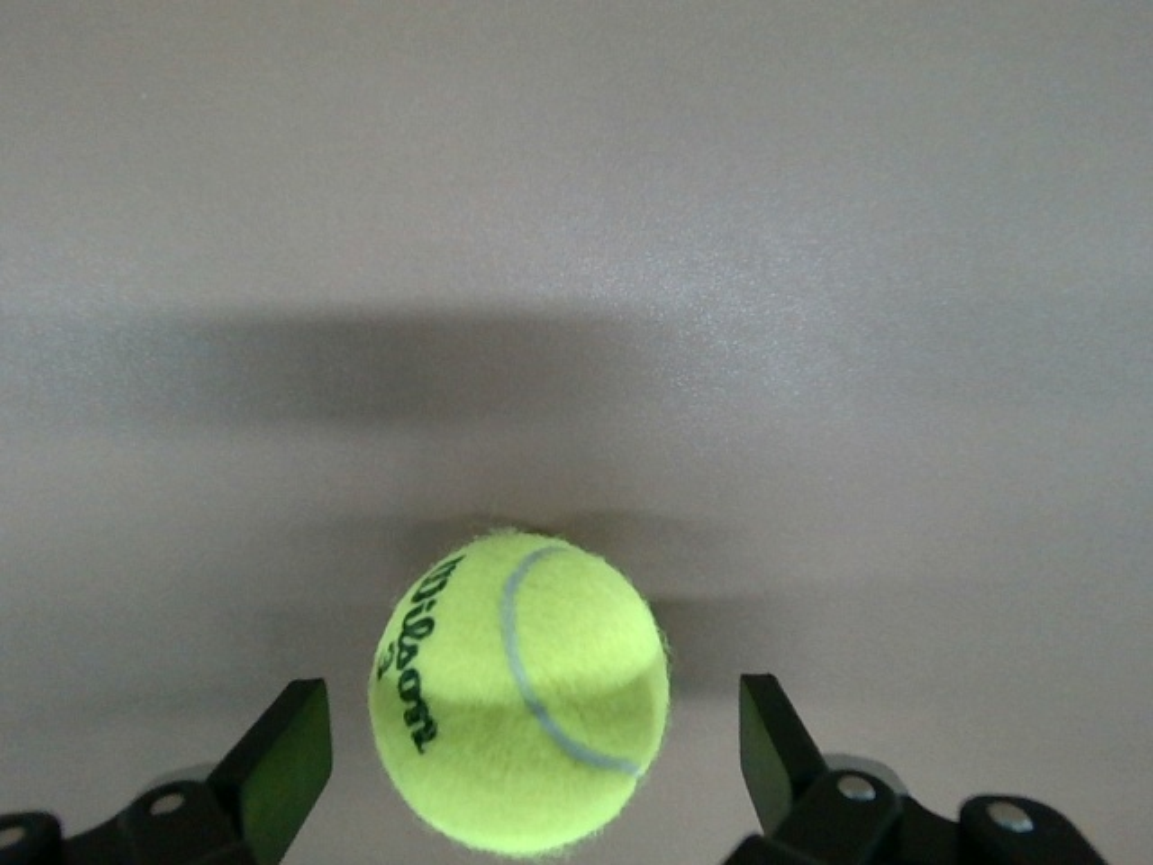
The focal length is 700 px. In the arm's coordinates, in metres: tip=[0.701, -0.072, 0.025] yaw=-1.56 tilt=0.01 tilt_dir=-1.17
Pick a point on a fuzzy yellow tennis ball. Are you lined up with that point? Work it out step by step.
Fuzzy yellow tennis ball: pixel (517, 683)
Where the gripper would land: (534, 689)
Offset right in the image ≈ -0.001 m
Offset up in the image ≈ 0.014 m
Image right, in the arm's axes = (cos(yaw), sin(yaw)) = (cos(-1.56), sin(-1.56)) = (0.011, -1.000)
Image up, in the arm's axes = (-sin(yaw), cos(yaw)) = (1.000, 0.011)
Move = offset right × image right + offset up × image up = -0.001 × (0.011, -1.000) + 0.014 × (1.000, 0.011) = (0.014, 0.001) m
Target = tip + move = (0.701, -0.072) + (0.014, 0.001) = (0.715, -0.071) m
Length of the move = √(0.014² + 0.001²) = 0.014 m
Lined up (within 0.02 m)? 0.014 < 0.02, so yes
